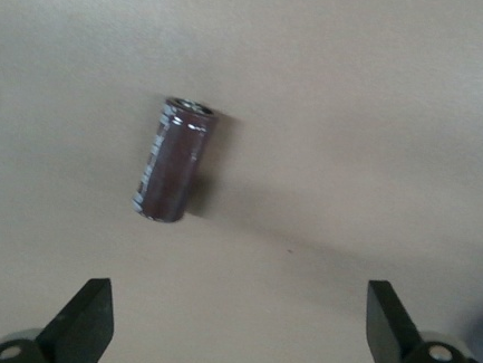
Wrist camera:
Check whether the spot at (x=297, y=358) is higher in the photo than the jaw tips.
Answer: no
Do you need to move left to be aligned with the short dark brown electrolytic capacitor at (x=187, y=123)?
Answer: yes
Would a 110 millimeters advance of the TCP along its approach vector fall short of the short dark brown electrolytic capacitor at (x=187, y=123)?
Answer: no
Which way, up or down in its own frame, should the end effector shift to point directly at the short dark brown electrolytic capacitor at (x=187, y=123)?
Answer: up
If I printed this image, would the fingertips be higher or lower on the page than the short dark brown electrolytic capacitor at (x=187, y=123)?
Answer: lower
